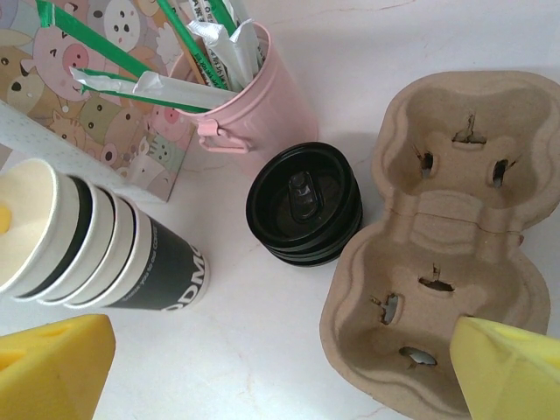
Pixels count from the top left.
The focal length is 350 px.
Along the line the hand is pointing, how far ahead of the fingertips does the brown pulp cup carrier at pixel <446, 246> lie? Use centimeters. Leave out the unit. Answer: 9.6
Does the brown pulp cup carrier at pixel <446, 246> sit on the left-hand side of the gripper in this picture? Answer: No.
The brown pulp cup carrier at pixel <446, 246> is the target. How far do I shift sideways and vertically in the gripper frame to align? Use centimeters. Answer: right 9.3, then down 3.3
